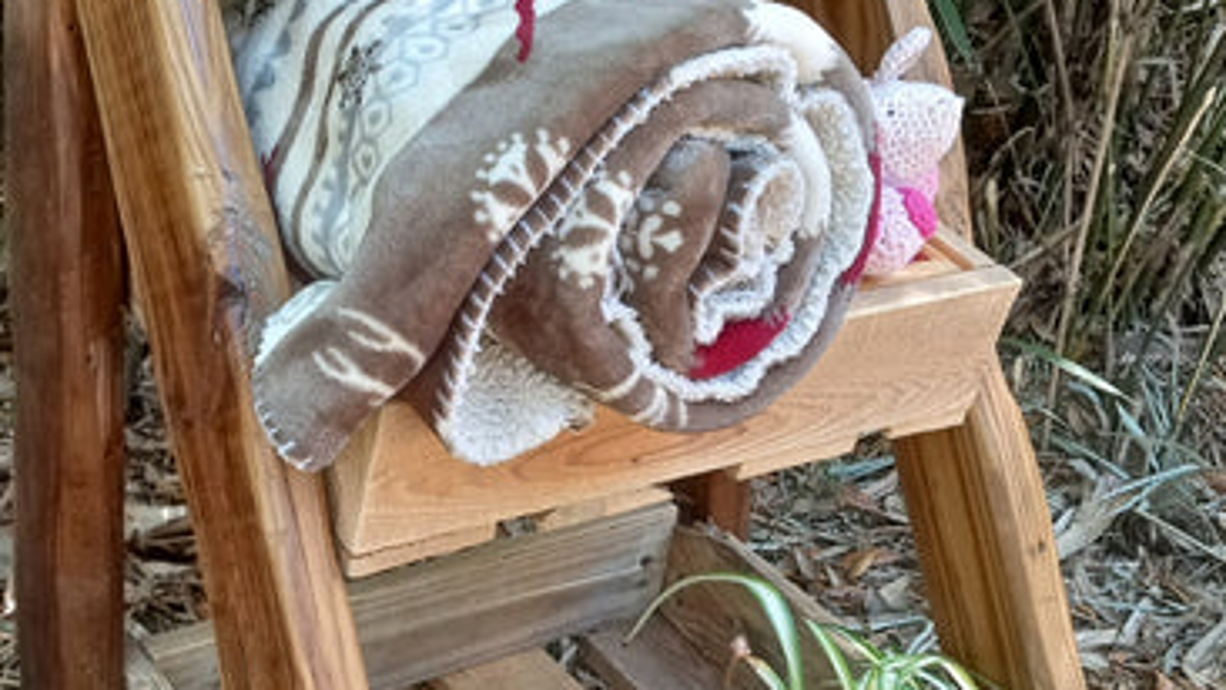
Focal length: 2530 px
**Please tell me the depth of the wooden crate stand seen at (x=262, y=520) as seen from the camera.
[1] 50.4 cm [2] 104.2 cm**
[2]

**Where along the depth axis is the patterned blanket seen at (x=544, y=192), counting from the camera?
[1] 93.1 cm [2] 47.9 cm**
[1]

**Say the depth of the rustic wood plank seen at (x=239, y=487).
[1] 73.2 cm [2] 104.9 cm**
[2]

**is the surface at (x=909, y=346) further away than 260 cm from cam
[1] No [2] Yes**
[1]

